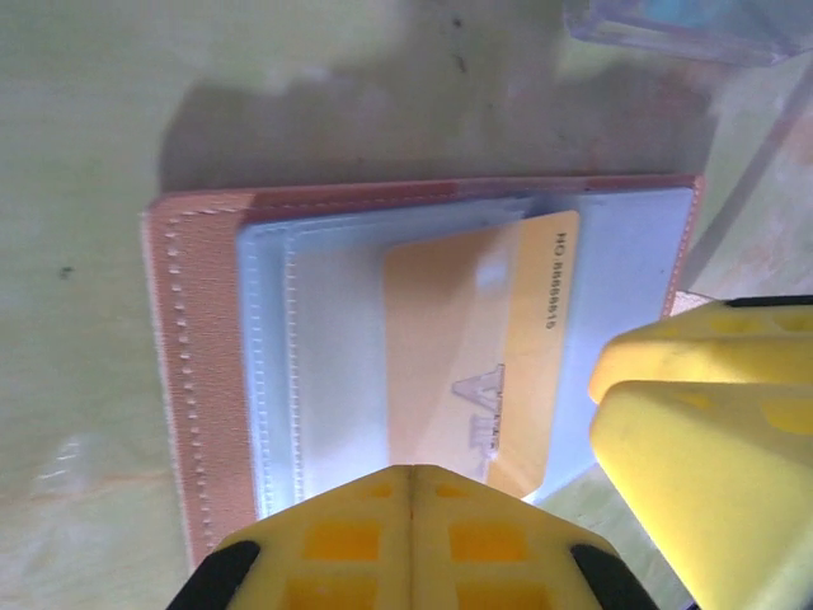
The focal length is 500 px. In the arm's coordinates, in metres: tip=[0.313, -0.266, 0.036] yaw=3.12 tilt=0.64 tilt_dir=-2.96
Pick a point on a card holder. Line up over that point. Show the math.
Card holder: pixel (319, 331)
Spot straight below the gripper: (365, 417)
Gap right in the picture ≈ -0.009 m
Gap up in the picture ≈ 0.023 m
Picture right, in the arm's axes = (cos(yaw), sin(yaw)) = (cos(3.12), sin(3.12)) = (-1.000, 0.022)
Picture up, in the arm's axes = (-sin(yaw), cos(yaw)) = (-0.022, -1.000)
Move = gap right × picture right + gap up × picture up = -0.009 × (-1.000, 0.022) + 0.023 × (-0.022, -1.000) = (0.008, -0.023) m
Goal = tip + move = (0.313, -0.266) + (0.008, -0.023) = (0.321, -0.289) m
Distance to move = √(0.008² + (-0.023)²) = 0.024 m
Lined up before the move (within 0.02 m)? 0.024 ≥ 0.02, so no
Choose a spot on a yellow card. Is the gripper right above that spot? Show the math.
Yellow card: pixel (489, 345)
Spot straight below the gripper: (365, 417)
Gap right in the picture ≈ 0.035 m
Gap up in the picture ≈ 0.008 m
Picture right, in the arm's axes = (cos(yaw), sin(yaw)) = (cos(3.12), sin(3.12)) = (-1.000, 0.022)
Picture up, in the arm's axes = (-sin(yaw), cos(yaw)) = (-0.022, -1.000)
Move = gap right × picture right + gap up × picture up = 0.035 × (-1.000, 0.022) + 0.008 × (-0.022, -1.000) = (-0.035, -0.007) m
Goal = tip + move = (0.313, -0.266) + (-0.035, -0.007) = (0.278, -0.273) m
Distance to move = √((-0.035)² + (-0.007)²) = 0.036 m
Lined up (within 0.02 m)? 0.036 ≥ 0.02, so no
